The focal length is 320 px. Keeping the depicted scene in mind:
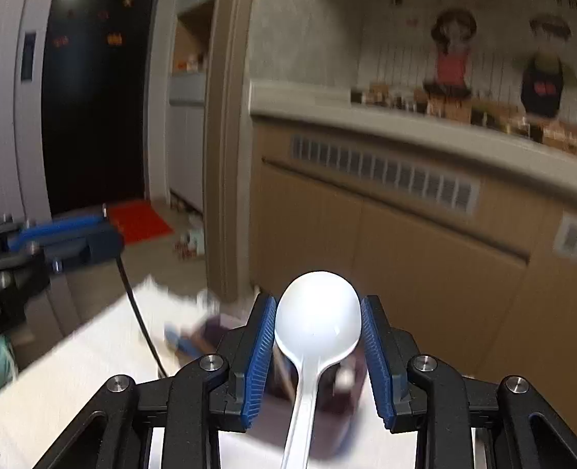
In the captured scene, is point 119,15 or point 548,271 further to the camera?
point 119,15

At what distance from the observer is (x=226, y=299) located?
1.30 m

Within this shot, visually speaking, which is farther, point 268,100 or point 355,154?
point 268,100

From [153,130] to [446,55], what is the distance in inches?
77.47

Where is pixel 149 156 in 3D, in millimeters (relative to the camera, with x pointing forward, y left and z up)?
(2165, 1055, 566)

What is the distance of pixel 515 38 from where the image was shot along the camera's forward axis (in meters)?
0.76

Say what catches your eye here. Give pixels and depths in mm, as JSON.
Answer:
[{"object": "white plastic spoon", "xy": [315, 334], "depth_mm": 104}, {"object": "white tabletop", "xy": [74, 364], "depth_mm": 358}]

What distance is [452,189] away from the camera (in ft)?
2.01

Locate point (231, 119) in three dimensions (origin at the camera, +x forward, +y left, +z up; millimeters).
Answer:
(1011, 196, 384)

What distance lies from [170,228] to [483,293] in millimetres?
1797

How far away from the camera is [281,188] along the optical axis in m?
1.04

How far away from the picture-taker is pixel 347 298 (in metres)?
0.11

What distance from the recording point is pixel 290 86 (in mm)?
1112

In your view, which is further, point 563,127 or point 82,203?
point 82,203

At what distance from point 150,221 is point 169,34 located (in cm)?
135.1

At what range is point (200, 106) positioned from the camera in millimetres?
1658

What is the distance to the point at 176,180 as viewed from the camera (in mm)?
2144

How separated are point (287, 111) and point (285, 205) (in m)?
0.31
